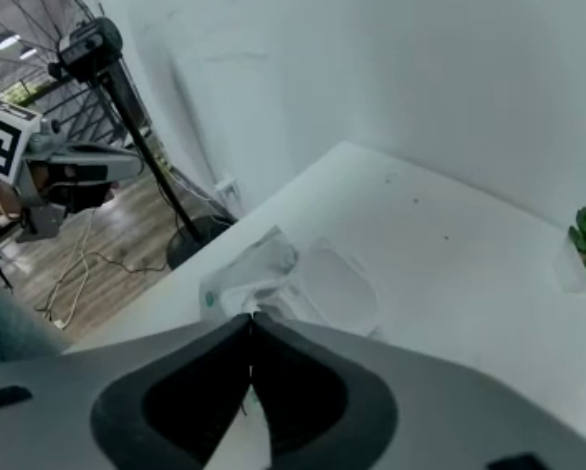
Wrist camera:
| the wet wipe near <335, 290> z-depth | 0.21m |
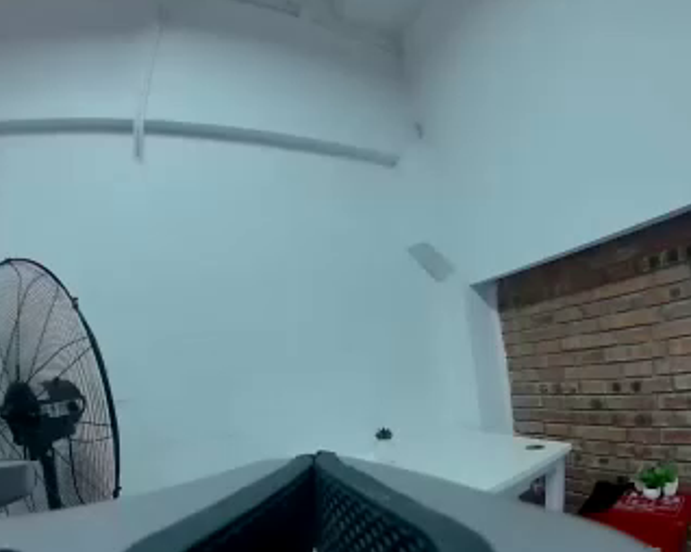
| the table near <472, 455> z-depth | 1.00m |
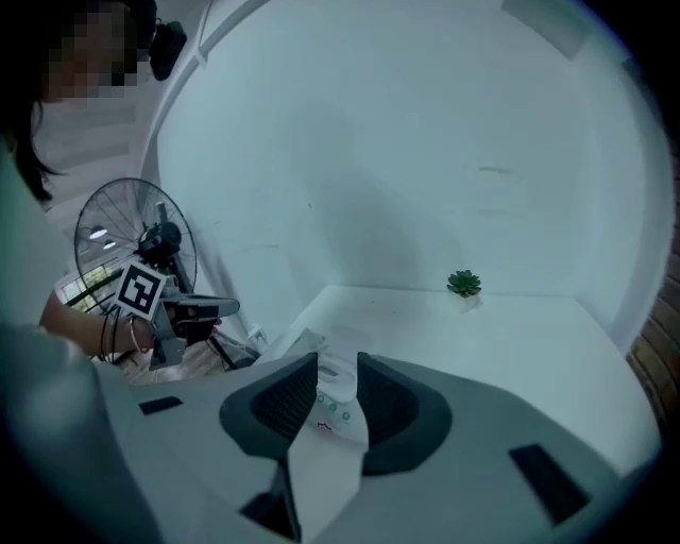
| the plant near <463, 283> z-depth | 0.28m |
